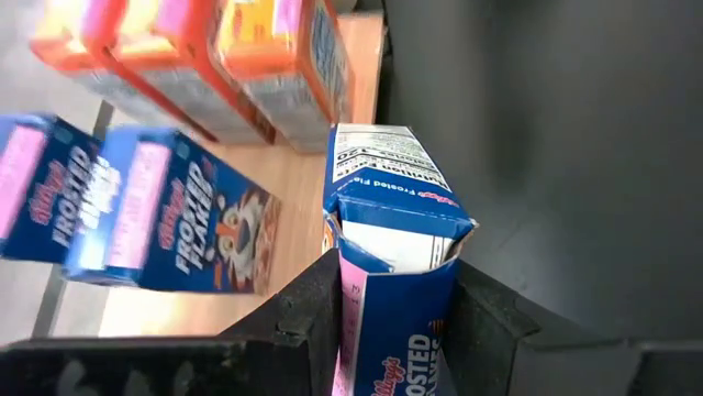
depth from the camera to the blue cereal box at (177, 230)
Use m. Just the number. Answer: 0.167
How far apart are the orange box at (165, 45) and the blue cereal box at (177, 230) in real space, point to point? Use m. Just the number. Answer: 0.094
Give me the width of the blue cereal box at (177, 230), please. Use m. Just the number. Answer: 0.072
